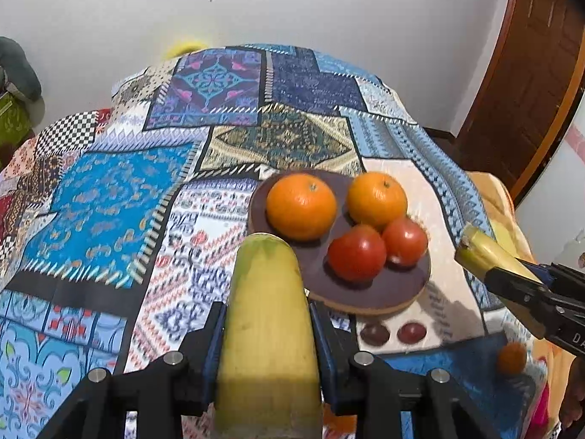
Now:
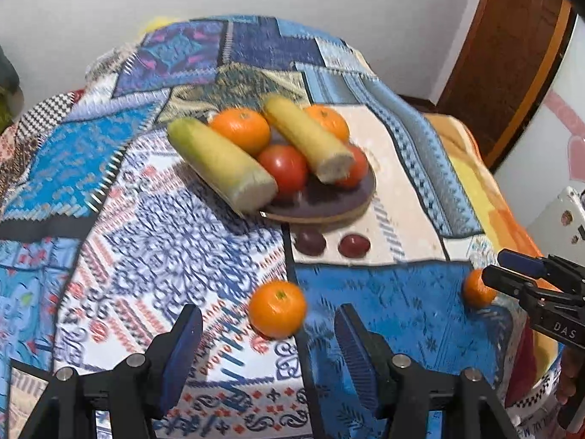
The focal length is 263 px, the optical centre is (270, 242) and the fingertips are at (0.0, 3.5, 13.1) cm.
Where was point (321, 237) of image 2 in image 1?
[385, 328]
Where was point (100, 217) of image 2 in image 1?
[149, 292]
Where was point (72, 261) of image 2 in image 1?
[121, 345]
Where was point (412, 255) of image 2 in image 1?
[458, 334]
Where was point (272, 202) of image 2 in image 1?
[342, 292]
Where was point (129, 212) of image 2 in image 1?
[183, 289]
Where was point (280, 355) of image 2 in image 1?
out of view
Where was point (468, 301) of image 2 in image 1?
[501, 372]
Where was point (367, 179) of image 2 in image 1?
[424, 257]
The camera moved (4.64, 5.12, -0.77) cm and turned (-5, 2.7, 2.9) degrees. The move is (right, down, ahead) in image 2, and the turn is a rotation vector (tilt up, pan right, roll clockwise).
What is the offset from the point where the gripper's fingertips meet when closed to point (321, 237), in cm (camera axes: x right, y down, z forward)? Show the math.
Same point in image 1: (385, 328)
Lens distortion: too large to triangulate
Depth ≈ 20.3 cm
Right of the camera = (x - centre x) * depth / focal length = (321 - 270) * 20.3 / 263 = 3.9 cm
Down from the camera = (y - centre y) * depth / focal length = (237 - 242) * 20.3 / 263 = -0.4 cm
From the fingertips = (right, down, depth) - fingertips = (3.9, -0.4, 20.3) - (0.0, 3.5, 13.1) = (3.9, -3.9, 7.2) cm
Would the fingertips close on that exact spot? no
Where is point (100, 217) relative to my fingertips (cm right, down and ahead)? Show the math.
Same point in image 1: (149, 292)
Lens distortion: too large to triangulate
Depth ≈ 20.1 cm
Right of the camera ≈ -15.4 cm
Down from the camera ≈ -2.2 cm
From the fingertips = (right, down, depth) - fingertips = (-15.4, -2.2, 20.1) - (0.0, 3.5, 13.1) = (-15.4, -5.7, 7.0) cm
Would the fingertips close on that exact spot? no
